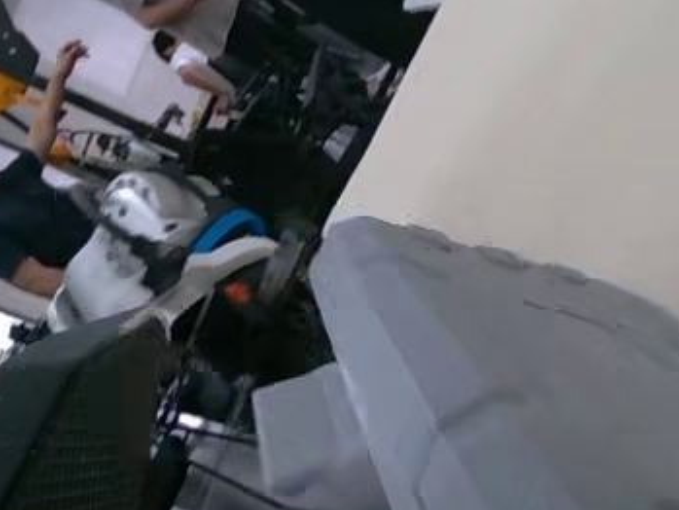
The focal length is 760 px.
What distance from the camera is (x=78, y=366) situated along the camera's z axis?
0.073 m

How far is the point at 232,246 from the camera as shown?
0.350 meters

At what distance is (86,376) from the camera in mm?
73

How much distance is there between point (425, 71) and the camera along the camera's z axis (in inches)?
26.89

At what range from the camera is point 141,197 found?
389mm

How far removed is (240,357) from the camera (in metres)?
0.336

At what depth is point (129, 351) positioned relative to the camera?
0.087 meters

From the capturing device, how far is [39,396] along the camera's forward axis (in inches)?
2.70

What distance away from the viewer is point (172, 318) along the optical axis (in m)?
0.316
